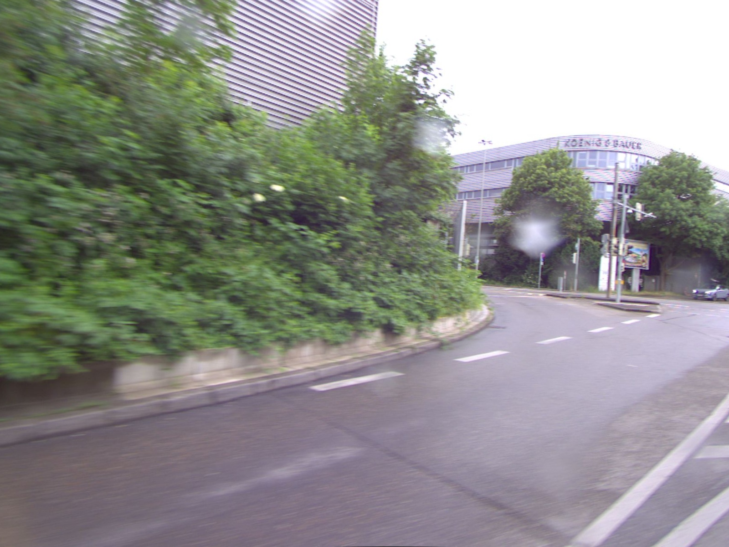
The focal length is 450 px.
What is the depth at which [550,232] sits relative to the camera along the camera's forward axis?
45.9 m

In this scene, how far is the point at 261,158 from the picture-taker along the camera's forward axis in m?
8.11

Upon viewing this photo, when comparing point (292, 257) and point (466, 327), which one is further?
point (466, 327)

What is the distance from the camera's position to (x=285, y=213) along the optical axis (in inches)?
348

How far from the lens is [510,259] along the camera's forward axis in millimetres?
51027

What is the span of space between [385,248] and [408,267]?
4.14 feet

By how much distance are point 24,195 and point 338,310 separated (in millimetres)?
4518

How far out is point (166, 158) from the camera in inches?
287

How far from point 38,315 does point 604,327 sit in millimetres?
11852

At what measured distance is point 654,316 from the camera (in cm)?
1437

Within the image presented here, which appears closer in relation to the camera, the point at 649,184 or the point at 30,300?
the point at 30,300

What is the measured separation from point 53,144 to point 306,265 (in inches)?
148

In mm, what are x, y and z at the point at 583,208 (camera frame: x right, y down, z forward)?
(22416, -6444, 44647)

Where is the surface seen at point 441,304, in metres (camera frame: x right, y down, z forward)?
(1.89, 0.74, 10.93)

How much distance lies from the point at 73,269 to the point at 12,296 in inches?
61.9

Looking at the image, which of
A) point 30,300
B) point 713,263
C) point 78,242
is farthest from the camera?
point 713,263

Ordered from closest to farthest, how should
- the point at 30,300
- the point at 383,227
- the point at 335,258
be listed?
the point at 30,300
the point at 335,258
the point at 383,227

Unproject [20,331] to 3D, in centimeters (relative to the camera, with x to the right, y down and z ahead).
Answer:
(-308, 50, 423)

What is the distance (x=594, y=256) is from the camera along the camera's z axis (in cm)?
4556

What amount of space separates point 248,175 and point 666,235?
50.6 meters

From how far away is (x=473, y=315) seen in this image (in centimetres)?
1308

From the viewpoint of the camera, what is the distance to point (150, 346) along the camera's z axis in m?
5.06
